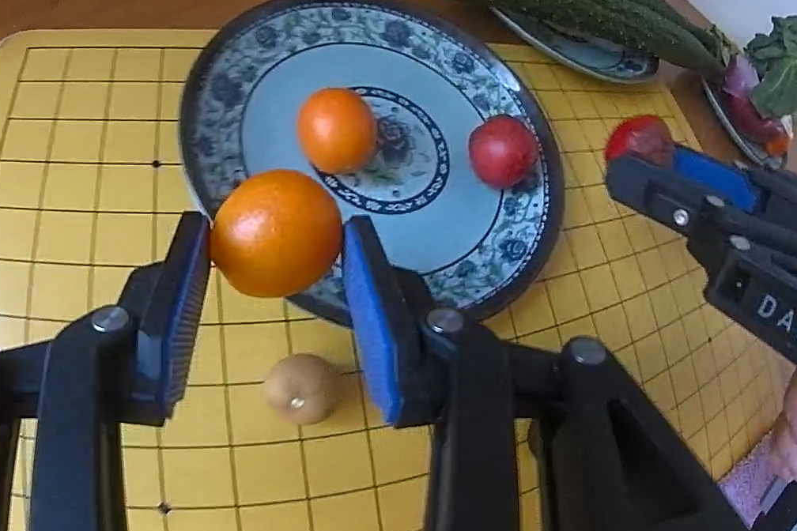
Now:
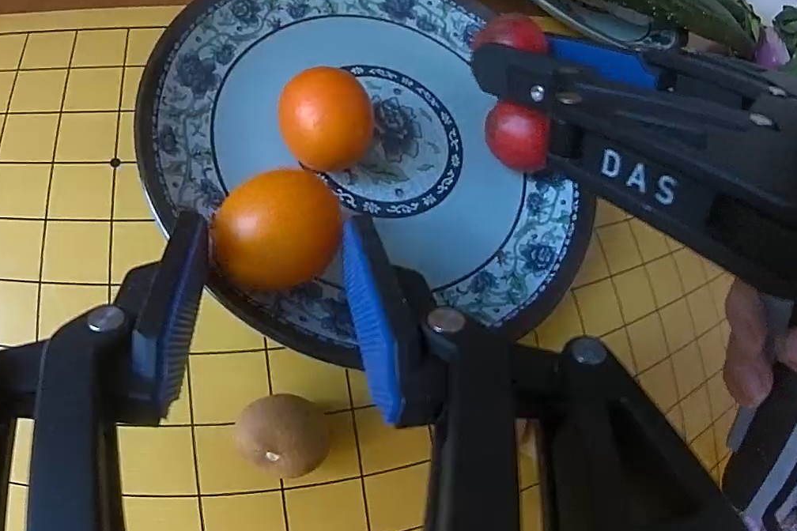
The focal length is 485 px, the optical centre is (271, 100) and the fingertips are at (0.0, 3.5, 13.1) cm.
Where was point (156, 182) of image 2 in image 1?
[198, 180]
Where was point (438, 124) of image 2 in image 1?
[429, 138]
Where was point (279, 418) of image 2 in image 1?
[303, 370]
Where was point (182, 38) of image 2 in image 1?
[214, 58]
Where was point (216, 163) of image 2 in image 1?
[244, 165]
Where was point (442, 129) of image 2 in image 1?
[432, 142]
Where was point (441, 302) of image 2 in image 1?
[434, 291]
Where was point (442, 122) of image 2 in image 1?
[432, 136]
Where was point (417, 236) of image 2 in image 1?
[410, 231]
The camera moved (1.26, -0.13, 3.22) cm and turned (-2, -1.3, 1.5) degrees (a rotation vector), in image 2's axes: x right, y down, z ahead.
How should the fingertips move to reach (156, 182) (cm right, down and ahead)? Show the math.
In image 1: (198, 180)
Lens distortion: small
Without the rotation = (198, 180) rotated by (2, 1.3, -1.5) degrees = (211, 164)
Parallax in x = 211 − 156 = 55 px
Pixels from centre = 211 − 271 = -60 px
Depth = (focal length × move right − pixels from centre × move ahead) ÷ parallax = (485 × 1.26 − (-60) × 3.22) ÷ 55 = (611.1 − (-193.2)) ÷ 55 = 804.3 ÷ 55 = 14.6 cm
Right of the camera ≈ -3.6 cm
Down from the camera ≈ 2.6 cm
From the fingertips = (right, down, depth) − fingertips = (-3.6, 2.6, 14.6) − (0.0, 3.5, 13.1) = (-3.6, -0.9, 1.5) cm
Would the fingertips close on that exact spot? no
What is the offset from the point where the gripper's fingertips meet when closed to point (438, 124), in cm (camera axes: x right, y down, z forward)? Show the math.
In image 1: (429, 138)
Lens distortion: small
Without the rotation = (429, 138) rotated by (2, 1.3, -1.5) degrees = (442, 117)
Parallax in y = 117 − 124 = -7 px, too small to triangulate
Estimated depth ≈ 18.2 cm
Right of the camera ≈ 6.5 cm
Down from the camera ≈ 0.9 cm
From the fingertips = (right, down, depth) − fingertips = (6.5, 0.9, 18.2) − (0.0, 3.5, 13.1) = (6.5, -2.6, 5.1) cm
Would the fingertips close on that exact spot? no
